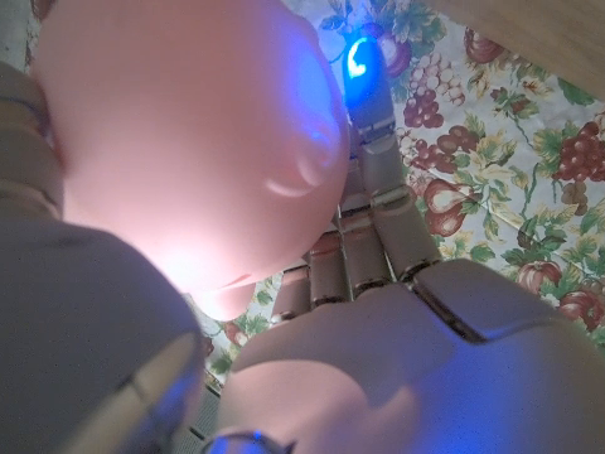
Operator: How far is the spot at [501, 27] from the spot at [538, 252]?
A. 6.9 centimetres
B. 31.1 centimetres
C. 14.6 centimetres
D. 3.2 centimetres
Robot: B
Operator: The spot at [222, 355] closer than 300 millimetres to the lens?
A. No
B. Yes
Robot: A
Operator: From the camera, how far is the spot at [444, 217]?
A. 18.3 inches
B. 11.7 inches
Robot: A
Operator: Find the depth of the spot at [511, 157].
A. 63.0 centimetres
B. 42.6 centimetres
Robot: B
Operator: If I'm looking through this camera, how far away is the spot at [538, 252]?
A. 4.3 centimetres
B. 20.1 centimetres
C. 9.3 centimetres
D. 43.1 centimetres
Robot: D
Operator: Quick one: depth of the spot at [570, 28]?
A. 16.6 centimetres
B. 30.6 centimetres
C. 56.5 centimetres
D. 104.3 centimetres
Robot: B
